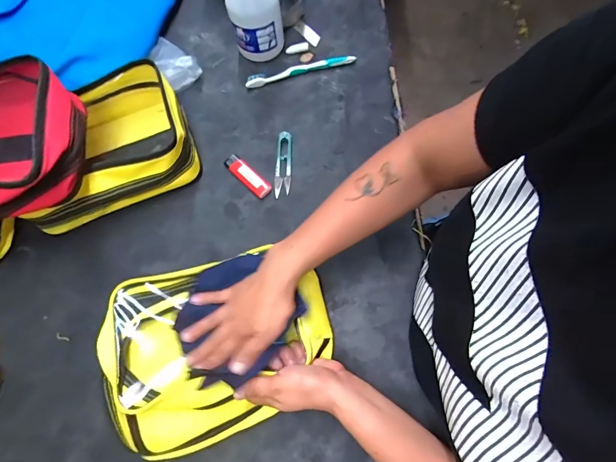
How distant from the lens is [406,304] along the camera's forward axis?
43.1 cm

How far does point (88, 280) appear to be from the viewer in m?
0.469

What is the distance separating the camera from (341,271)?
460 mm

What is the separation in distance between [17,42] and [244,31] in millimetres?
393

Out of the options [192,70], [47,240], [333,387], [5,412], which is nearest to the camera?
[333,387]

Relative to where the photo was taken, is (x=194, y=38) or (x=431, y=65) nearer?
(x=194, y=38)

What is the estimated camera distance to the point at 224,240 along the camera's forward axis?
481 mm

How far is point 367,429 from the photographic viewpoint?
1.068 feet

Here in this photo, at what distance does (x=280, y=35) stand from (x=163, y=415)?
1.867 feet

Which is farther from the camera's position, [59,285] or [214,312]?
[59,285]

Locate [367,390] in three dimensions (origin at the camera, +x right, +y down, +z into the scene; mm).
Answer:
(61, 163, 351)

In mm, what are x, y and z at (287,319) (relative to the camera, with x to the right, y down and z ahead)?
(-22, 94, 365)

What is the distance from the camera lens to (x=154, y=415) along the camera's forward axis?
399 millimetres

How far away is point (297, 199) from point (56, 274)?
0.348 m

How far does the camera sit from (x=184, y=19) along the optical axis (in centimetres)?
62.0

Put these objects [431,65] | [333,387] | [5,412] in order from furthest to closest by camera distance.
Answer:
[431,65]
[5,412]
[333,387]

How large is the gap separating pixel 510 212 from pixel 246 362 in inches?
11.26

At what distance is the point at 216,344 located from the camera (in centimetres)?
40.5

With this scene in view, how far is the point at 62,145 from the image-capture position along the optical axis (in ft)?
1.258

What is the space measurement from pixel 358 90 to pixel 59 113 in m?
0.406

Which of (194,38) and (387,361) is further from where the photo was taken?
(194,38)

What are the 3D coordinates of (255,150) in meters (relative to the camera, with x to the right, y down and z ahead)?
(-0.078, -0.122, 0.519)

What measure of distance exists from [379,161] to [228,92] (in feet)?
1.079
